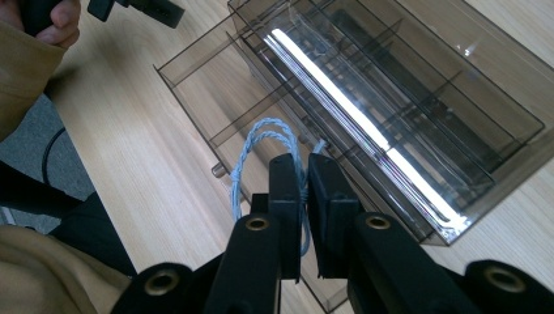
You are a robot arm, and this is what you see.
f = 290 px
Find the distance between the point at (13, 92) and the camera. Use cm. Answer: ~29 centimetres
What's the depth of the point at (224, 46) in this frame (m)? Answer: ~0.25 metres
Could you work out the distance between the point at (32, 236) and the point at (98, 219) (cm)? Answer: ~7 centimetres
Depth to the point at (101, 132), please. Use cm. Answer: ~33 centimetres
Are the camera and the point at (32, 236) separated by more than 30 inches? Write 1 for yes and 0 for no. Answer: 0
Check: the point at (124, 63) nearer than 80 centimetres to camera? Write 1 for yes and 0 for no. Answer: 1
